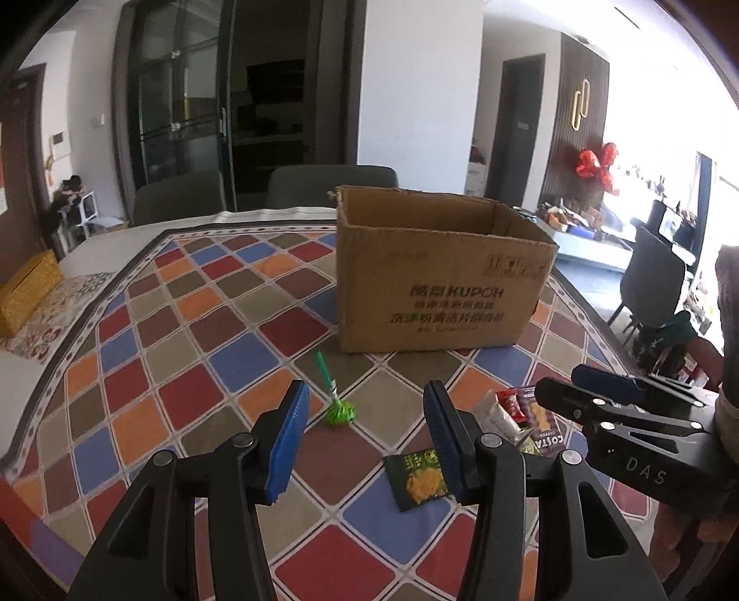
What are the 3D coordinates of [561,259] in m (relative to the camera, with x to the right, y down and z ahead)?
(1.948, -0.542, 2.300)

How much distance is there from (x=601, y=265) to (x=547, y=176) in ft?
3.48

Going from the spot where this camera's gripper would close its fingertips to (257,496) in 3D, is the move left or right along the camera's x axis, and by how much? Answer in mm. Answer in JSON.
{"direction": "left", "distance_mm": 29}

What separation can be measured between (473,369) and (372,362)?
0.12 metres

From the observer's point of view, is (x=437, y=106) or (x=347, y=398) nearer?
(x=347, y=398)

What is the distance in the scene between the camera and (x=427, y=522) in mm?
178

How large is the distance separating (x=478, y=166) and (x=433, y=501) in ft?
12.34

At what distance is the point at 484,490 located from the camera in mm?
61

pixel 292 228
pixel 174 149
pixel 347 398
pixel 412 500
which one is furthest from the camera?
pixel 174 149

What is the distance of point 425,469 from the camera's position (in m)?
0.21

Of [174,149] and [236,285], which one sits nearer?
[236,285]

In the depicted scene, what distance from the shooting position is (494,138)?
8.936ft

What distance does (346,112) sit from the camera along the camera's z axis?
1153 millimetres

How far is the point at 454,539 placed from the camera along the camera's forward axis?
0.16 meters

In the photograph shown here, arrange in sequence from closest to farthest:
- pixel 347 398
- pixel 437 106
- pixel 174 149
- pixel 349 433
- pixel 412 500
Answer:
pixel 412 500 < pixel 349 433 < pixel 347 398 < pixel 437 106 < pixel 174 149

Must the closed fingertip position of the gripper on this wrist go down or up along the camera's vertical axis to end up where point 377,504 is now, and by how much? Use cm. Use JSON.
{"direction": "down", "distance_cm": 11.8}

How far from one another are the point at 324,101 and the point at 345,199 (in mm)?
1366

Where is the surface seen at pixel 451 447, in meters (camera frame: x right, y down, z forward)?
(0.027, 0.042, 0.079)

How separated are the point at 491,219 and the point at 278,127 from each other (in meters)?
3.43

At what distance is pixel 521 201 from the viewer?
8.393 feet

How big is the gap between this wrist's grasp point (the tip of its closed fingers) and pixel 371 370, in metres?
0.17

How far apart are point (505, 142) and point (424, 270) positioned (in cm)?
362.5

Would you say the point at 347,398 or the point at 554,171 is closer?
the point at 347,398

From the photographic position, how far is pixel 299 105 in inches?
102.65

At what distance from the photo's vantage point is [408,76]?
1.01m

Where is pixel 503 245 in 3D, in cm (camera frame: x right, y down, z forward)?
(12.8, -6.4, 23.7)

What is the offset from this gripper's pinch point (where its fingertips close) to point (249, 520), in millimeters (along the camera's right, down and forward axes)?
(-26, 12, -82)
